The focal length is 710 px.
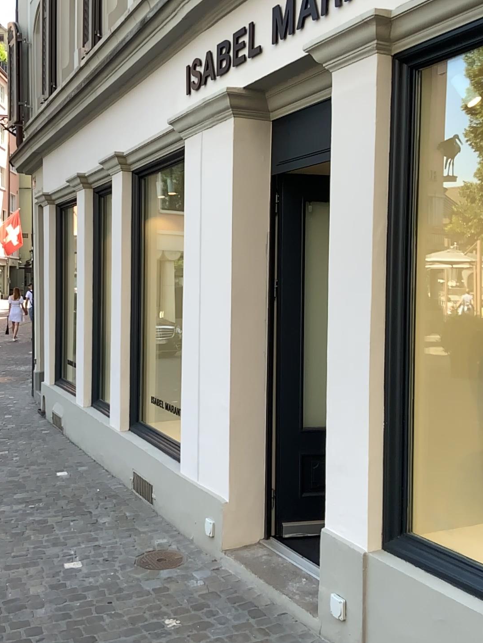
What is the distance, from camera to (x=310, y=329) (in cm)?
419

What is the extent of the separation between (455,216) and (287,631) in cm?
200

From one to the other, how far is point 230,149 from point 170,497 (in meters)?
2.29

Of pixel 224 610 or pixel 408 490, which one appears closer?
pixel 408 490

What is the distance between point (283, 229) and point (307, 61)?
105cm

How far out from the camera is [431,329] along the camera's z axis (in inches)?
121

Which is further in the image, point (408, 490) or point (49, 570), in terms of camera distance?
point (49, 570)

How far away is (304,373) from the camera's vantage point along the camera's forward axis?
13.8 feet

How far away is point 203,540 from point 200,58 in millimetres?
2907

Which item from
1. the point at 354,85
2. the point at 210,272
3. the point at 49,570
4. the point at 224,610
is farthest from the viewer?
the point at 210,272

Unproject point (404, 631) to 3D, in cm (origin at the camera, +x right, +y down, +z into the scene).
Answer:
(63, 120, 280)

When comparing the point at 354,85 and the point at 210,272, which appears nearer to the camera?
the point at 354,85

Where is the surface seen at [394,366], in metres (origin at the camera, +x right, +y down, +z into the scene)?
(0.64, 0.19, 2.98)

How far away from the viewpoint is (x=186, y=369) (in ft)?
15.2

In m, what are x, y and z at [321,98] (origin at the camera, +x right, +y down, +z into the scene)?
(0.41, -1.16, 3.70)

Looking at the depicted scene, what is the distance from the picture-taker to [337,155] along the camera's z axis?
10.0ft

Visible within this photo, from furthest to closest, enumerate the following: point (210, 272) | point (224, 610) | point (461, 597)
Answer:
point (210, 272) > point (224, 610) > point (461, 597)

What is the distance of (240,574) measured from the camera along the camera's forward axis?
152 inches

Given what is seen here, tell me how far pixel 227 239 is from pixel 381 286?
1.37m

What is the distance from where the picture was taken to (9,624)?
337 cm

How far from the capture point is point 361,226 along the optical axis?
9.94 feet

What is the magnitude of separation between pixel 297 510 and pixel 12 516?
6.47ft

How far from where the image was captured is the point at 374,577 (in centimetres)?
295
